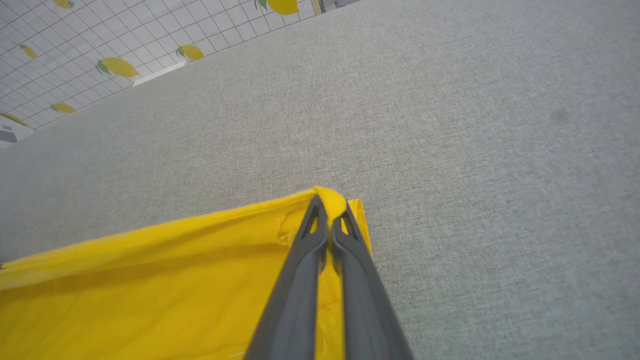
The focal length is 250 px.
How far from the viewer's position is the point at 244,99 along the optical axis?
0.810ft

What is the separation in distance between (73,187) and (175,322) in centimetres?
21.1

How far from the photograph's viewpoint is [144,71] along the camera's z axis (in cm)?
82.4

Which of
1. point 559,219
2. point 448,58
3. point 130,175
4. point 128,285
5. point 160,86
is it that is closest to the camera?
point 559,219

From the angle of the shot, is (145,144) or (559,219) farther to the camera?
(145,144)

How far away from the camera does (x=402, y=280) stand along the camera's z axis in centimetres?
14.1

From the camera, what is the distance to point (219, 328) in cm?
15.0

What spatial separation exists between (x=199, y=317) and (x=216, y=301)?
1.4 cm

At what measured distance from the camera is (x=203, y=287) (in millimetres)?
163

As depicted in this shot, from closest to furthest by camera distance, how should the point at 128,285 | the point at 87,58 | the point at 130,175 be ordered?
1. the point at 128,285
2. the point at 130,175
3. the point at 87,58

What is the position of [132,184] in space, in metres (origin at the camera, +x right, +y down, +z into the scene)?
(-0.175, 0.004, 0.227)

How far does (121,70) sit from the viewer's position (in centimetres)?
80.5

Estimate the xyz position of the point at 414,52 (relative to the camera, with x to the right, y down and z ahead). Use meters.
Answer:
(0.085, -0.116, 0.222)

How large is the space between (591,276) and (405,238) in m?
0.10

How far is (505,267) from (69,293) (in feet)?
1.01

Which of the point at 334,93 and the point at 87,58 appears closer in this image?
the point at 334,93

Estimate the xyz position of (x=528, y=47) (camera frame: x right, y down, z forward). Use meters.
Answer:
(0.175, -0.111, 0.200)

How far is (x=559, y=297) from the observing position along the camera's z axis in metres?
0.12

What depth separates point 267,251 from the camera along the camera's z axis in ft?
0.52

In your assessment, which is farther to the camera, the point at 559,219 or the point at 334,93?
the point at 334,93

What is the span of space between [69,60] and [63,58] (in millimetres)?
16

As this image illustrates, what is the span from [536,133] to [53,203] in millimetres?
446

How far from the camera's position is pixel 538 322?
12.2cm
